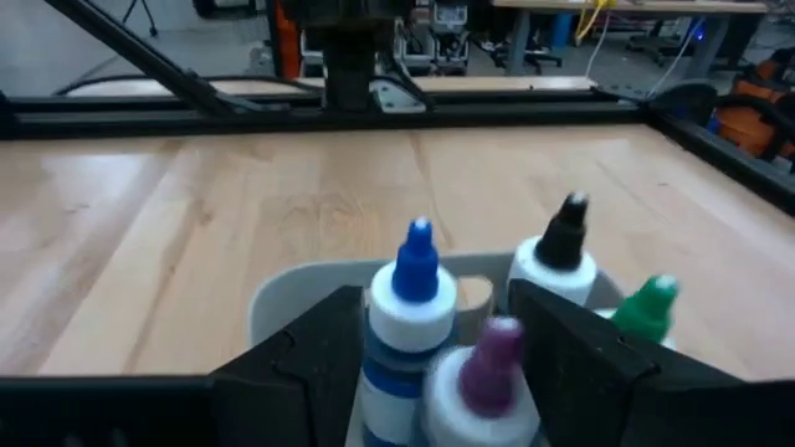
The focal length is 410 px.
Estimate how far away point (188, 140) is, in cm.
41.2
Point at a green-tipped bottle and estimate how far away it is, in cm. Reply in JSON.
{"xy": [641, 317], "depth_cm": 9.9}
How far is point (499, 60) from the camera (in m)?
3.04
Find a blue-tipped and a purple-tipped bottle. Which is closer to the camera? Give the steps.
Blue-tipped: pixel (415, 279), depth: about 11.4 cm
Purple-tipped bottle: pixel (478, 407), depth: about 9.4 cm
Comparison: 9.4 < 11.4
Answer: purple-tipped bottle
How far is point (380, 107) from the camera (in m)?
0.44
